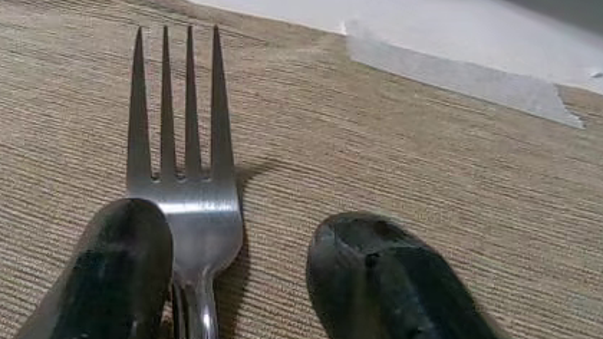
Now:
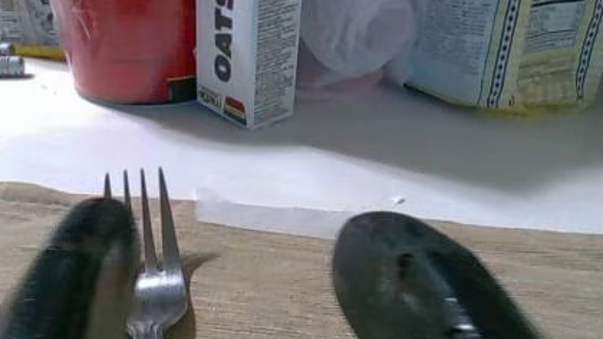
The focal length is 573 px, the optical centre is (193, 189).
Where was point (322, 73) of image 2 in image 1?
out of view
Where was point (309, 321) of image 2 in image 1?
[487, 200]
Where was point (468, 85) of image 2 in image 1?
out of view
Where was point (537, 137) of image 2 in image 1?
out of view
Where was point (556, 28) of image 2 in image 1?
out of view
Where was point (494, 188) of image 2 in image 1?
out of view
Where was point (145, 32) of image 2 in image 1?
out of view
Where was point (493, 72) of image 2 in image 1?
out of view
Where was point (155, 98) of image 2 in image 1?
out of view
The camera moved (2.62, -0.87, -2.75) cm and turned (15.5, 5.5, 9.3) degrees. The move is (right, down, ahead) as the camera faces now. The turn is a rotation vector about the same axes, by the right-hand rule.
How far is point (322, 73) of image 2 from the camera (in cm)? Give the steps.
Same point in image 1: out of view, so can't triangulate
Depth ~ 31.6 cm
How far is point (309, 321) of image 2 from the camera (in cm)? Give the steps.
Same point in image 1: (487, 200)
Lens distortion: small
With the camera's turn undone = (487, 200) rotated by (-15.5, -5.5, -9.3) degrees = (439, 311)
Disparity in x = 439 - 309 = 130 px
Pixels from centre = 439 - 193 = 246 px
Depth = (focal length * move right - pixels from centre * move ahead) / disparity = (573 * 2.62 - 246 * (-2.75)) / 130 = (1501.26 - (-676.5)) / 130 = 2177.76 / 130 = 16.8 cm
